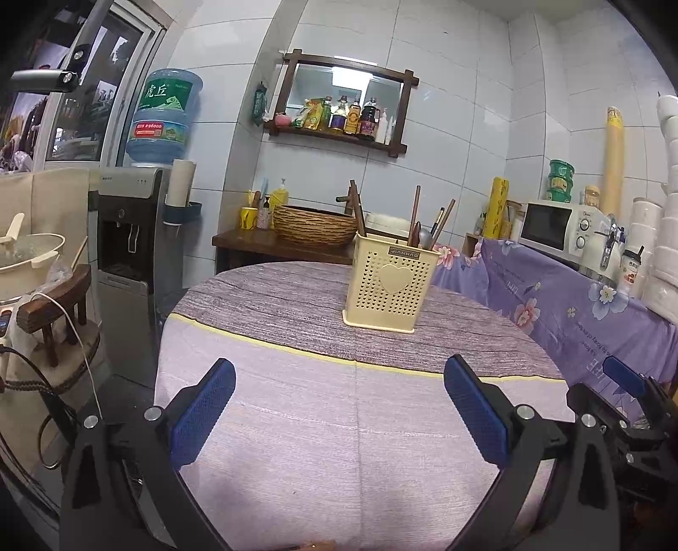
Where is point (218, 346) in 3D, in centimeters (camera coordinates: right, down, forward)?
(-15.8, 8.0, 30.8)

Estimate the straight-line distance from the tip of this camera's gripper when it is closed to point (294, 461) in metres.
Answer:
0.13

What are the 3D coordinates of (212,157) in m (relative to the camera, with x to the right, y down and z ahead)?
(-0.520, -0.521, 0.884)

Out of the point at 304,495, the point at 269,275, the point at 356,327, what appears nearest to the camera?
the point at 304,495

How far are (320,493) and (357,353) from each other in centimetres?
22.5

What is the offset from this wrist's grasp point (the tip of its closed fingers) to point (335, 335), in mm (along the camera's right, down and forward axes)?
(-6, 45, 272)

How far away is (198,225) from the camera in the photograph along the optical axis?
0.97 m

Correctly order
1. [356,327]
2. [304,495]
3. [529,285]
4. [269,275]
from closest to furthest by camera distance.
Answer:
[304,495] → [356,327] → [269,275] → [529,285]

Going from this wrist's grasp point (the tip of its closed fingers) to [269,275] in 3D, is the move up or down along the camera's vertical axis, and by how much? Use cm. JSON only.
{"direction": "up", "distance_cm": 5.7}

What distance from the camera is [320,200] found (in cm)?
135.0

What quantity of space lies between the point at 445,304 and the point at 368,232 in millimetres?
444

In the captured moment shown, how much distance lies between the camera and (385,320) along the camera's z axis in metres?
0.45

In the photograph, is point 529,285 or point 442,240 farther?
point 442,240

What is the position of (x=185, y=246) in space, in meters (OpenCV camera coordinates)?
(-0.679, -0.167, 0.993)

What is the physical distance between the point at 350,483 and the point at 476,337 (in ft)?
1.39

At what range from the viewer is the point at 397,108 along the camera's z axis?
118.2 centimetres

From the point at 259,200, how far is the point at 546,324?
55.50 inches

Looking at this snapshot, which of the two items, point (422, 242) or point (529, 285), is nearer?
point (422, 242)

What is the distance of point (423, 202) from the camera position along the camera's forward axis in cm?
137.5

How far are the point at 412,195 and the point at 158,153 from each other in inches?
49.80

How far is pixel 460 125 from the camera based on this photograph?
122.2cm

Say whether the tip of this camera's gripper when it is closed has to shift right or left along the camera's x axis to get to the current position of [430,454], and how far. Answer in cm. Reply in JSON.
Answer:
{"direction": "right", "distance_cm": 8.9}

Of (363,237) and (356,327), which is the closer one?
(363,237)

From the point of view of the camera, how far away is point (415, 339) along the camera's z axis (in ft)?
1.43

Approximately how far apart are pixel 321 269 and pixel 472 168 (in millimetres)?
1225

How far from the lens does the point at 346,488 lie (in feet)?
0.53

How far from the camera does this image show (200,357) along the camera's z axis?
0.914ft
